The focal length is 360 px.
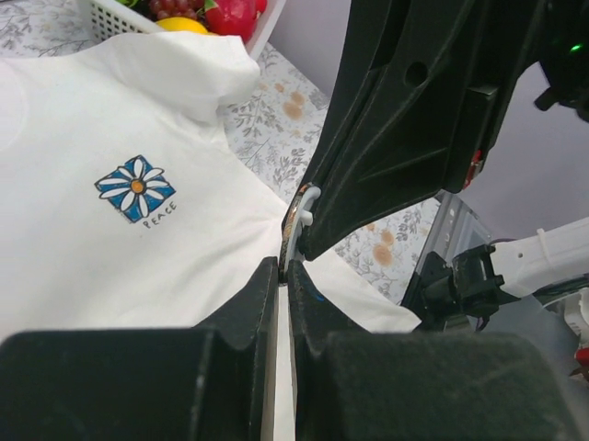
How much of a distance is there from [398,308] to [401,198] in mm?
411

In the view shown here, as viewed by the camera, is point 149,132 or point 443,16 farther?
point 149,132

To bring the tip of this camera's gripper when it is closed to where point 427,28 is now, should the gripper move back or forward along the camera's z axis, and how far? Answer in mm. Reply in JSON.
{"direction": "back", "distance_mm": 23}

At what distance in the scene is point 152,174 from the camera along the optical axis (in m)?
0.464

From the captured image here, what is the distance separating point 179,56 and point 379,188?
0.395m

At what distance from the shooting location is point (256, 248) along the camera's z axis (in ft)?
1.593

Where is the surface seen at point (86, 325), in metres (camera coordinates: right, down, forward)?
(-0.200, 0.101, 0.355)

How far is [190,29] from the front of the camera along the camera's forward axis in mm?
469

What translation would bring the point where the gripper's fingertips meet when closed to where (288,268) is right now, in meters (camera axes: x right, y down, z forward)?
(0.002, -0.001, -0.016)

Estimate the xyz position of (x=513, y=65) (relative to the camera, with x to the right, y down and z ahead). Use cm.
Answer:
(8.9, -6.3, 14.1)

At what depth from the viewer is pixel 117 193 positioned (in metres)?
0.432

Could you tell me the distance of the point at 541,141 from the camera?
2.093 ft

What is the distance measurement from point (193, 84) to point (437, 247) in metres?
0.509

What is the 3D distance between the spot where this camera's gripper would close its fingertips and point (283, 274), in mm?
14

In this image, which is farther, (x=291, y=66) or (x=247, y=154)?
(x=291, y=66)

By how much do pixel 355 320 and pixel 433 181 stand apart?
112mm

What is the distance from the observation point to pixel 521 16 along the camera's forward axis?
0.432 ft

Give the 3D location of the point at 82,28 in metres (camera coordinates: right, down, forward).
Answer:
(-0.300, -0.285, 0.521)

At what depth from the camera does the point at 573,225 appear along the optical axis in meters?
0.419

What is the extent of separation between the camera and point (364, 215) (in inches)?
6.44

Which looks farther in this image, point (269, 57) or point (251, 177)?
point (269, 57)

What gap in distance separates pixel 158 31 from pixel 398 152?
410mm

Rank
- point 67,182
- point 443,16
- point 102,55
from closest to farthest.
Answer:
point 443,16 < point 67,182 < point 102,55

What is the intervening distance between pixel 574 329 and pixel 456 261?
44.4 centimetres

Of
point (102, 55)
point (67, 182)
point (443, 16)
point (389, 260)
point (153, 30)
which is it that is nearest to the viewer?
point (443, 16)

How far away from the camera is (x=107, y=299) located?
1.227 feet

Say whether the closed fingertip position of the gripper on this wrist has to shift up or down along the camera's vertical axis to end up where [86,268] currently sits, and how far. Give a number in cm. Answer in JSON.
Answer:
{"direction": "down", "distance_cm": 2.9}
